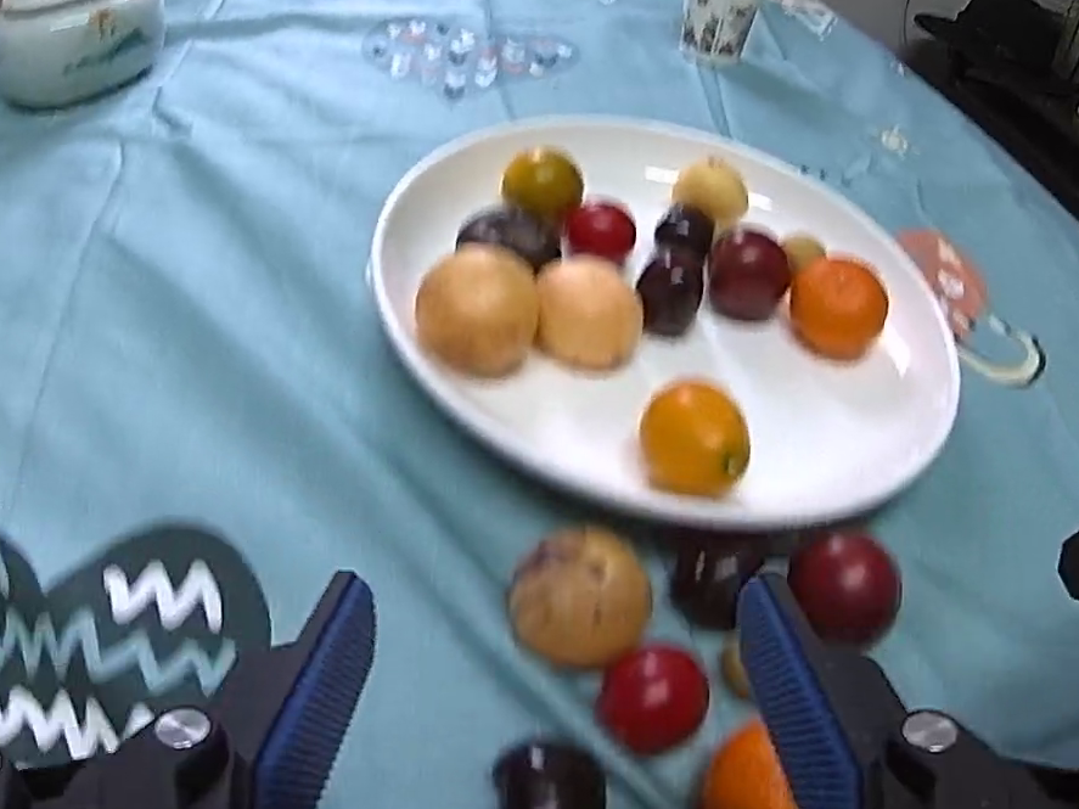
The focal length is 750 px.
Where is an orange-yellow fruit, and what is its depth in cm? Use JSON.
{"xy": [695, 438], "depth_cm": 23.7}
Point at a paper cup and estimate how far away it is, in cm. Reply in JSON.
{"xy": [725, 10], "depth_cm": 54.1}
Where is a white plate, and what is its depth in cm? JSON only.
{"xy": [847, 460], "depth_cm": 28.2}
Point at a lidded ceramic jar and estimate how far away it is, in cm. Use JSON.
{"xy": [77, 28], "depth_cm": 37.6}
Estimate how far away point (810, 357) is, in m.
0.324
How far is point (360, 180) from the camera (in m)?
0.379
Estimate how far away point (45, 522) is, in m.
0.214
